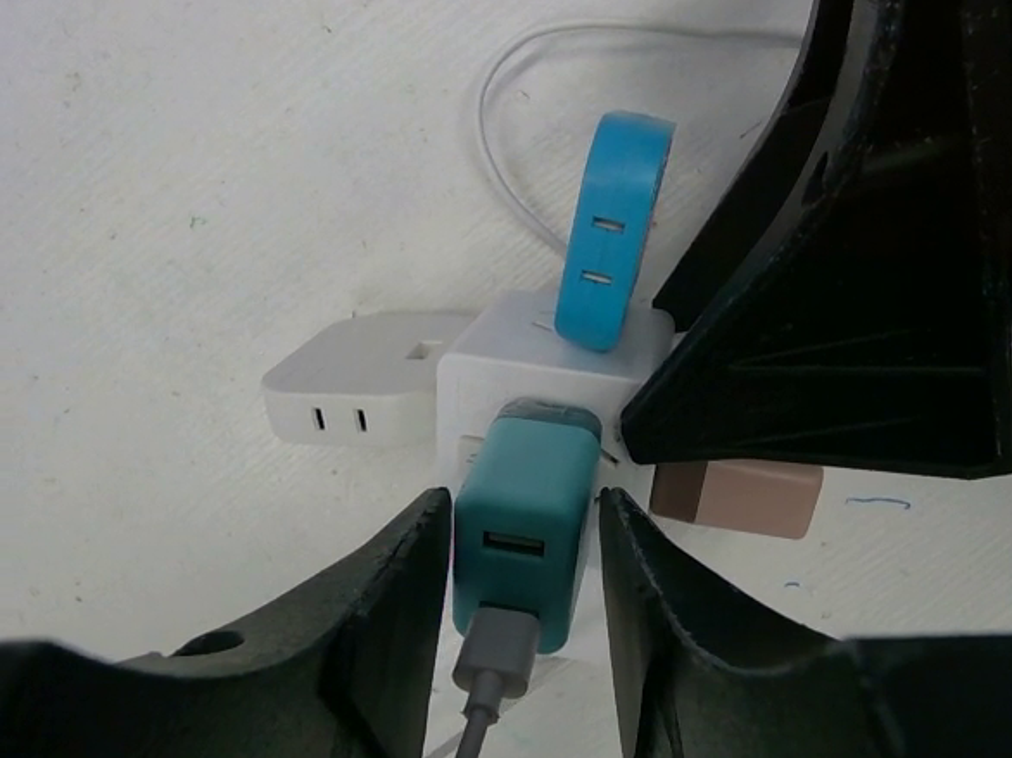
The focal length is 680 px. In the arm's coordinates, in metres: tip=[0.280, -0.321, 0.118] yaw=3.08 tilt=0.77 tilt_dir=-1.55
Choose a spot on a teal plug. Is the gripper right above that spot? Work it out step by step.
Teal plug: pixel (524, 501)
Where the gripper would land: (526, 496)
Offset right in the image ≈ 0.001 m
Offset up in the image ≈ 0.003 m
Image right, in the arm's axes = (cos(yaw), sin(yaw)) = (cos(3.08), sin(3.08)) = (-0.998, 0.062)
Image up, in the arm's axes = (-sin(yaw), cos(yaw)) = (-0.062, -0.998)
Move = offset right × image right + offset up × image up = 0.001 × (-0.998, 0.062) + 0.003 × (-0.062, -0.998) = (-0.001, -0.003) m
New position = tip + move = (0.280, -0.321) + (-0.001, -0.003) = (0.279, -0.324) m
Length of the move = √((-0.001)² + (-0.003)²) = 0.003 m
Lined up (within 0.02 m)? 0.003 < 0.02, so yes
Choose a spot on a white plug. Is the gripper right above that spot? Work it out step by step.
White plug: pixel (354, 387)
Where the gripper would land: (526, 496)
Offset right in the image ≈ -0.052 m
Offset up in the image ≈ 0.021 m
Image right, in the arm's axes = (cos(yaw), sin(yaw)) = (cos(3.08), sin(3.08)) = (-0.998, 0.062)
Image up, in the arm's axes = (-sin(yaw), cos(yaw)) = (-0.062, -0.998)
Move = offset right × image right + offset up × image up = -0.052 × (-0.998, 0.062) + 0.021 × (-0.062, -0.998) = (0.051, -0.024) m
New position = tip + move = (0.280, -0.321) + (0.051, -0.024) = (0.331, -0.345) m
Length of the move = √(0.051² + (-0.024)²) = 0.056 m
Lined up (within 0.02 m)? 0.056 ≥ 0.02, so no
